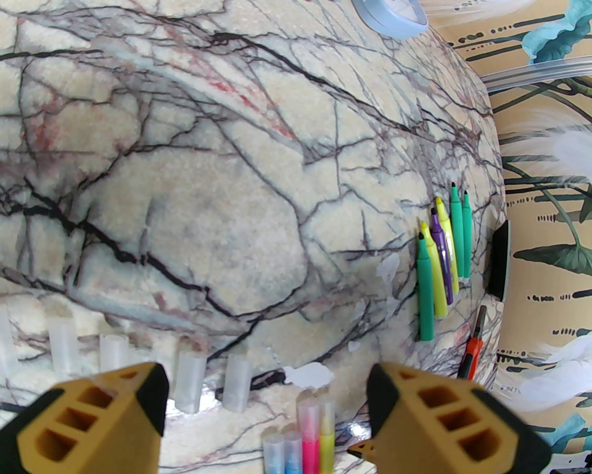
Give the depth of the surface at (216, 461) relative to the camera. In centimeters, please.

16.1 centimeters

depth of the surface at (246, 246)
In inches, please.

7.1 inches

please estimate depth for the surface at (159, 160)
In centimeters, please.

15.4 centimeters

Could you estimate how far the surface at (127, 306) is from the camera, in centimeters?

14.2 centimeters

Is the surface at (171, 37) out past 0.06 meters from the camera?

yes

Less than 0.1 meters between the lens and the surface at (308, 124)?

no

